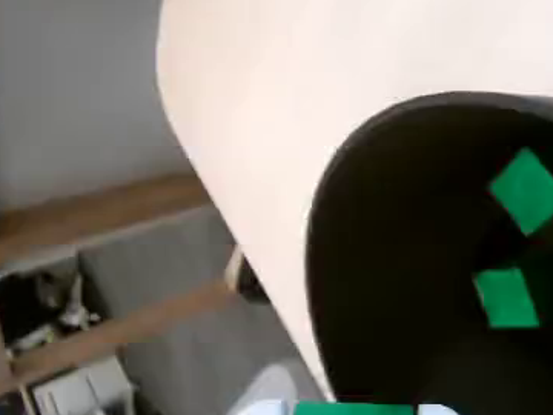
* **measured depth of point (475,46) (millimetres):** 203
* **point (446,315) observed depth (millimetres):** 210
* **dist point (470,309) to point (432,323) (millimetres):** 19
* **further back: point (538,19) or point (470,309):** point (470,309)
* **est. distance point (538,19) to point (440,42) (millimetres):** 41
* **point (432,323) camera distance (millimetres):** 208
* **point (423,391) distance to camera (millimetres):** 198
* **depth reading for point (440,42) (millimetres):** 215
